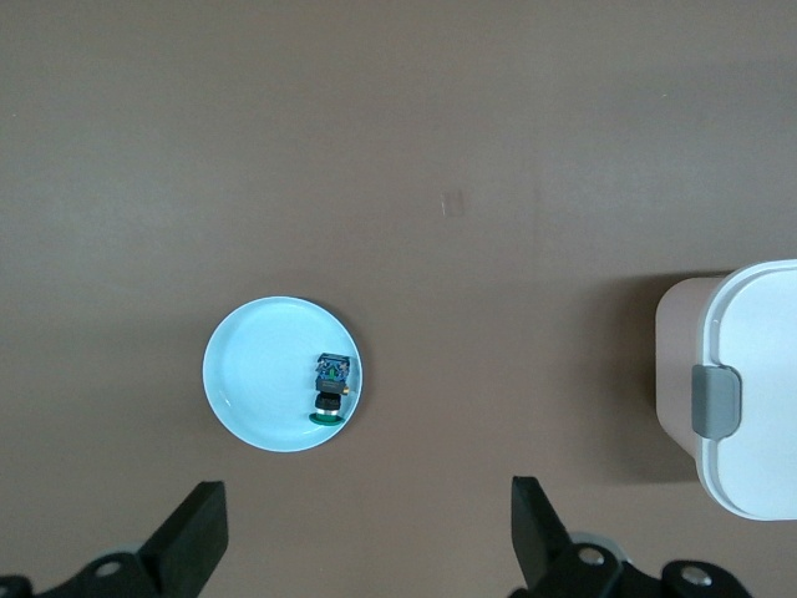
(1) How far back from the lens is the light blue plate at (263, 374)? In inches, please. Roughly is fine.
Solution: 23 in
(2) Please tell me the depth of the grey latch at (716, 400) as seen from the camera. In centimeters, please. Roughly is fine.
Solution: 42 cm
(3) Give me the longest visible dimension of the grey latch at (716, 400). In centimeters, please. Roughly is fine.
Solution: 7 cm
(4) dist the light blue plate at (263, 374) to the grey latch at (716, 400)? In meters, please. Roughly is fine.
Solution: 0.47 m
